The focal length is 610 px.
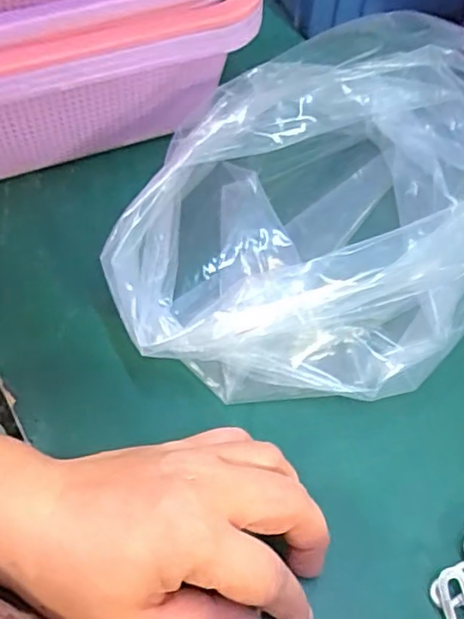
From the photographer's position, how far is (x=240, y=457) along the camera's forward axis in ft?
0.80

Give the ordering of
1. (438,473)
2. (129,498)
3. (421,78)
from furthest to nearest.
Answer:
1. (421,78)
2. (438,473)
3. (129,498)

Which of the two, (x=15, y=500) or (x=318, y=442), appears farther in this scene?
(x=318, y=442)

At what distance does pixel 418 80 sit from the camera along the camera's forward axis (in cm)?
36.4

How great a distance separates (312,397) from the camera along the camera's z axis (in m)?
0.31

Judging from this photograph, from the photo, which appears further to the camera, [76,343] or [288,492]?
[76,343]

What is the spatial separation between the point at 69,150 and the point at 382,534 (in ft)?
0.93

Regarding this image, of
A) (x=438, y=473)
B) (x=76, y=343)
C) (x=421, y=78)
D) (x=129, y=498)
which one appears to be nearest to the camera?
(x=129, y=498)

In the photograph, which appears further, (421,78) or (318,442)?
(421,78)

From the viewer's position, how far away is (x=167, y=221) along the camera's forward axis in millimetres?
335

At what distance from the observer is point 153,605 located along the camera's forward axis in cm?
21.9

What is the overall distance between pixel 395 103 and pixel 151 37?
148 millimetres

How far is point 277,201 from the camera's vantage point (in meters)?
0.38

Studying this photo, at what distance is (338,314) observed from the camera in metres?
0.29

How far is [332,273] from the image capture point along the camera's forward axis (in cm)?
28.3

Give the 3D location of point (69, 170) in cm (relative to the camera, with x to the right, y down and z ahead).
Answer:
(-10.3, -8.8, 40.2)

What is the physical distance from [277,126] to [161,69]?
2.82 inches

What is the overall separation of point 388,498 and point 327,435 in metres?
0.04

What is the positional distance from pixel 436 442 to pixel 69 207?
0.821 feet

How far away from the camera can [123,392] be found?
0.31 metres

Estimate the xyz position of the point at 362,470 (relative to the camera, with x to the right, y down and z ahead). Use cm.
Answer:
(6.4, 7.9, 29.1)

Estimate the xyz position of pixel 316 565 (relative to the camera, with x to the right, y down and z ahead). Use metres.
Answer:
(0.035, 0.107, 0.248)

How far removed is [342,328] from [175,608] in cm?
14.4
